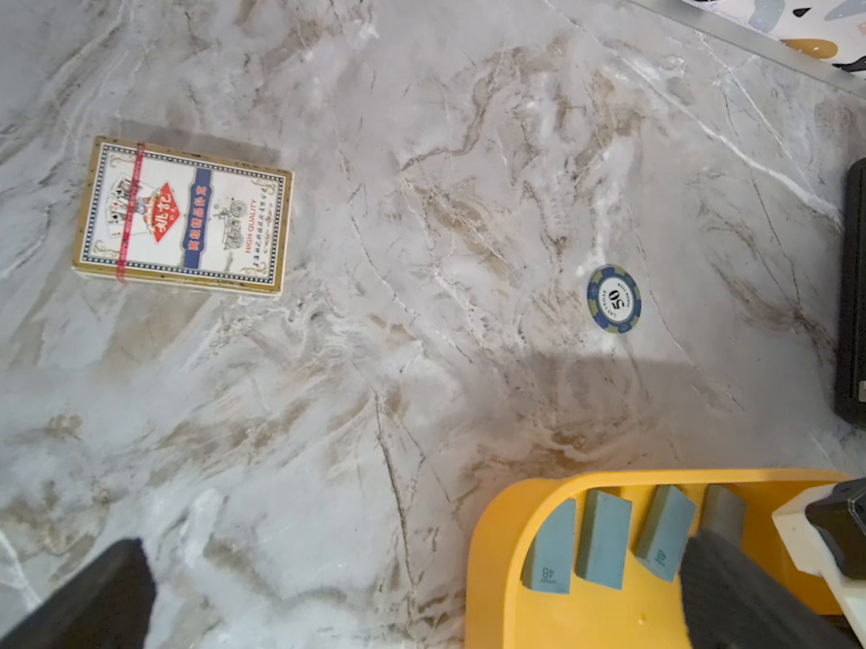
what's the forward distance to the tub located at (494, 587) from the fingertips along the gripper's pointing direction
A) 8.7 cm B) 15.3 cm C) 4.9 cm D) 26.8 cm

A

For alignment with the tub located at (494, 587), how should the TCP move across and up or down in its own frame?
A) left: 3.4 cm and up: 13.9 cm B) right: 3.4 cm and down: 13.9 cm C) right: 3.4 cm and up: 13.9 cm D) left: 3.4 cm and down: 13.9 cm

B

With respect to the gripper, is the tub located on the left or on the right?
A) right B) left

A

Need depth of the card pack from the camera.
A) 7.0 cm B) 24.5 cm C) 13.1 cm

B

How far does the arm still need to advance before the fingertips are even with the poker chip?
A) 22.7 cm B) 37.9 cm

A

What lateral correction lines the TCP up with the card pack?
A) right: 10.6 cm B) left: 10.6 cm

B

